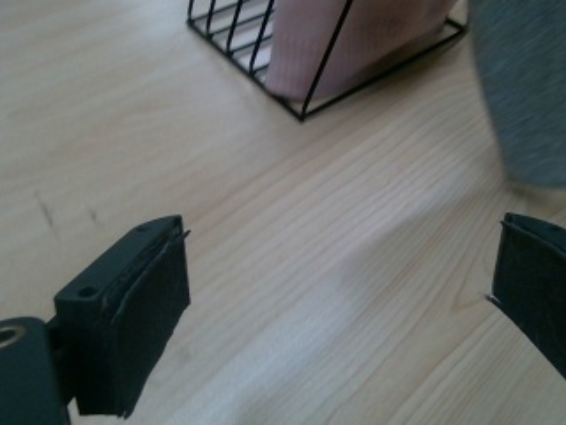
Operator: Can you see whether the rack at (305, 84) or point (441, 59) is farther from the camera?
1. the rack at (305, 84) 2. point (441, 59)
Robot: 2. point (441, 59)
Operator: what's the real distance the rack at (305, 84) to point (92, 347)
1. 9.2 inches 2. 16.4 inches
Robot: 1. 9.2 inches
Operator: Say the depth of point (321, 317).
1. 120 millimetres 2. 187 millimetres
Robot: 2. 187 millimetres
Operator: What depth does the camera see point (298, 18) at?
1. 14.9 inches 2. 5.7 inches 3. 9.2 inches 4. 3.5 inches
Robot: 3. 9.2 inches
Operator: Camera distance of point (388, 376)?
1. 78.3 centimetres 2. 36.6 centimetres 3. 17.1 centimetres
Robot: 3. 17.1 centimetres
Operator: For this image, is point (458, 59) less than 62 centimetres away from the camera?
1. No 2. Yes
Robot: 2. Yes
